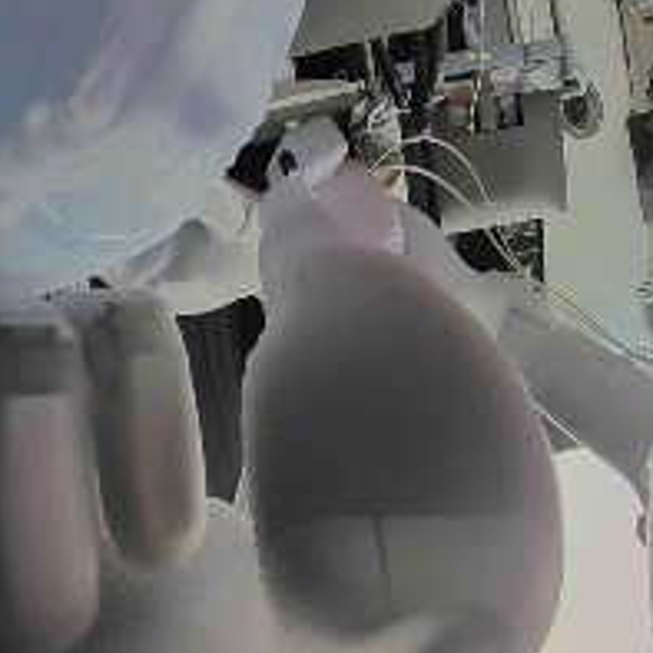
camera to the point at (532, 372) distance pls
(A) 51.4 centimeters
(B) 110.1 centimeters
(A) 51.4 centimeters
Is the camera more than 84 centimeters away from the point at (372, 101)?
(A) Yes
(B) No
(A) Yes
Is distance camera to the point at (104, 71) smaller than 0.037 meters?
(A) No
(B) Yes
(A) No
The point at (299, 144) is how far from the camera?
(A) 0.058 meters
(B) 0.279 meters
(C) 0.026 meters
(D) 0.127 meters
(B) 0.279 meters
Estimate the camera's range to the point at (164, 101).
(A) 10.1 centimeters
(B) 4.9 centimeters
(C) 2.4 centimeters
(A) 10.1 centimeters
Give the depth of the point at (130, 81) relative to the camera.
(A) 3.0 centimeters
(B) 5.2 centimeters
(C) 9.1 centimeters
(C) 9.1 centimeters
